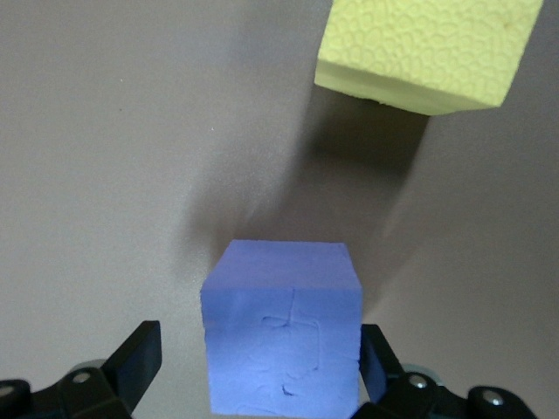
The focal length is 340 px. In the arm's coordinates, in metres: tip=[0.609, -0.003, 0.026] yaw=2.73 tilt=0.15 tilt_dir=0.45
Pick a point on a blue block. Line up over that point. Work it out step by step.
Blue block: pixel (282, 301)
Going straight down, the gripper lands at: (260, 341)
Offset right in the image ≈ 0.014 m
Offset up in the image ≈ 0.035 m
Image right, in the arm's axes = (cos(yaw), sin(yaw)) = (cos(2.73), sin(2.73)) = (-0.916, 0.400)
Image up, in the arm's axes = (-sin(yaw), cos(yaw)) = (-0.400, -0.916)
Move = offset right × image right + offset up × image up = 0.014 × (-0.916, 0.400) + 0.035 × (-0.400, -0.916) = (-0.027, -0.026) m
Goal = tip + move = (0.609, -0.003) + (-0.027, -0.026) = (0.582, -0.029) m
Length of the move = √((-0.027)² + (-0.026)²) = 0.037 m
Lined up before the move (within 0.02 m)? 0.037 ≥ 0.02, so no
